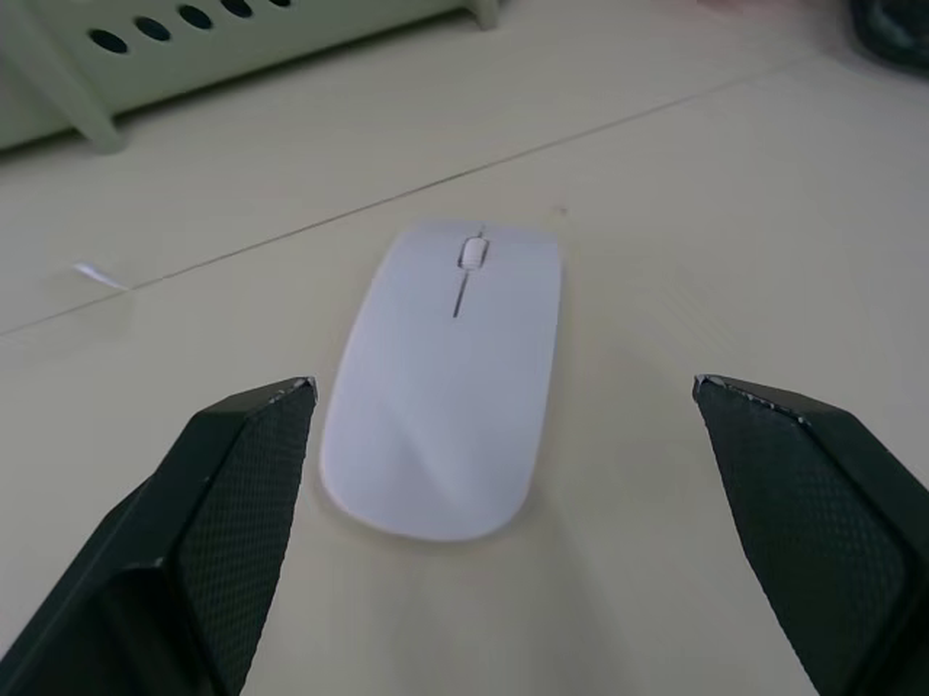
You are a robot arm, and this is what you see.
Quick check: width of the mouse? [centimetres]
Roughly 7.0cm
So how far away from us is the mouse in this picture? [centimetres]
Roughly 18.1cm
